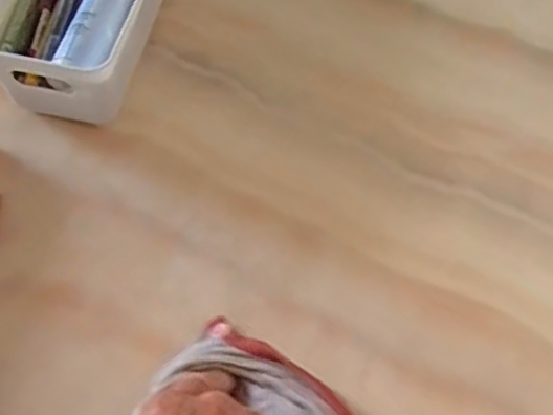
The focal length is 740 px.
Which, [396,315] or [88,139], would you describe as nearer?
[396,315]

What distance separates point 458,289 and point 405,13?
0.244m

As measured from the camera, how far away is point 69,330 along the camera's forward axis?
1.497 ft

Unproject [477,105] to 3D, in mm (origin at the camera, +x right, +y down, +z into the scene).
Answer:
(150, -77, 561)

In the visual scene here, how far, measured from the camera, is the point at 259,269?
0.485 meters

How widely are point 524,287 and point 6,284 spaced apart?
0.327 metres

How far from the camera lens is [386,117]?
0.553 metres

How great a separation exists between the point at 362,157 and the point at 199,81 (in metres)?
0.142

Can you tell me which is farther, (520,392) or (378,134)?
(378,134)

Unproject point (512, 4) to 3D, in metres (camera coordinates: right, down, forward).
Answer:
(0.194, -0.167, 0.610)

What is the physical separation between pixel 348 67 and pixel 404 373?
0.240m

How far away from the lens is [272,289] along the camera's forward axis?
0.479 meters

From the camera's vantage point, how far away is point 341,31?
1.942 feet

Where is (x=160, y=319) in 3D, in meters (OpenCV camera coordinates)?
(-0.072, 0.069, 0.464)

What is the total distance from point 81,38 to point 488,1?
13.24 inches

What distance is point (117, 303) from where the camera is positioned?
467mm

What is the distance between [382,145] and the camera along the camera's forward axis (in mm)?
539

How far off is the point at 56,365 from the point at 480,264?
0.272 m

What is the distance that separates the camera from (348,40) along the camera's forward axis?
1.934 feet

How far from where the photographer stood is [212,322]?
462 mm
